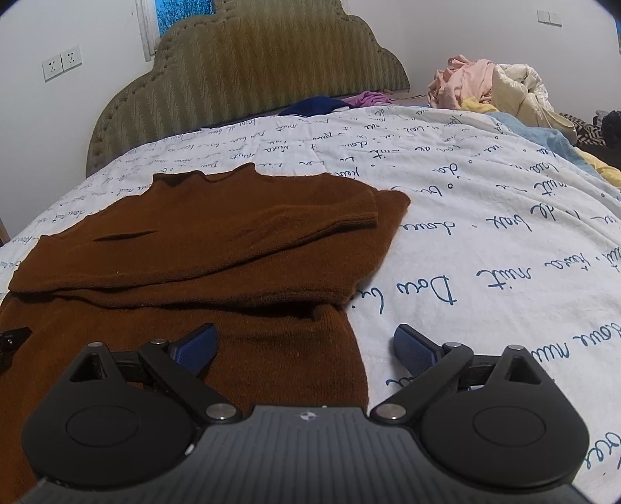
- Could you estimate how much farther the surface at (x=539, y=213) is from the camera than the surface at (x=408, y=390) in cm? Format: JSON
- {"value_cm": 12.3}
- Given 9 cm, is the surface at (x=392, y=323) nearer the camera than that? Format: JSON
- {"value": false}
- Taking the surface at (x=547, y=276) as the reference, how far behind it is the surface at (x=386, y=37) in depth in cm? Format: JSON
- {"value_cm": 136.9}
